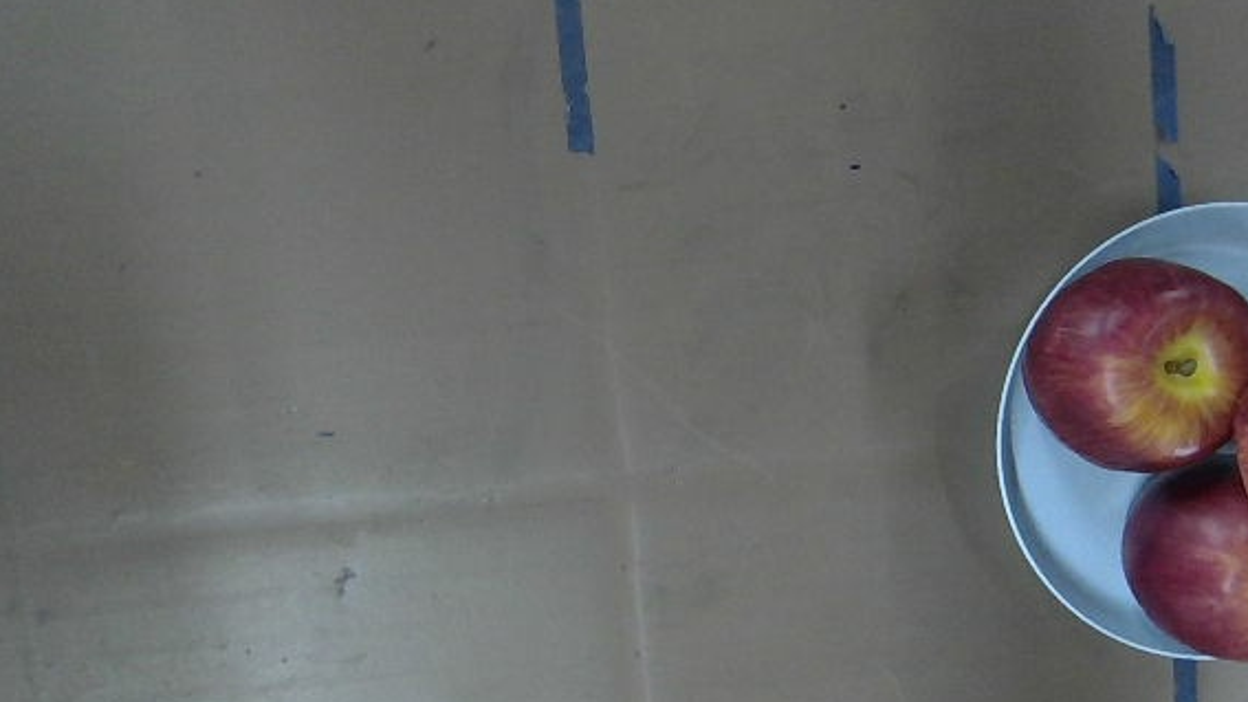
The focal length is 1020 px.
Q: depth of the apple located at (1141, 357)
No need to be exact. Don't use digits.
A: thirty-five centimetres
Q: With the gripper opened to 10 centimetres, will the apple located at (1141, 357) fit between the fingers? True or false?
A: true
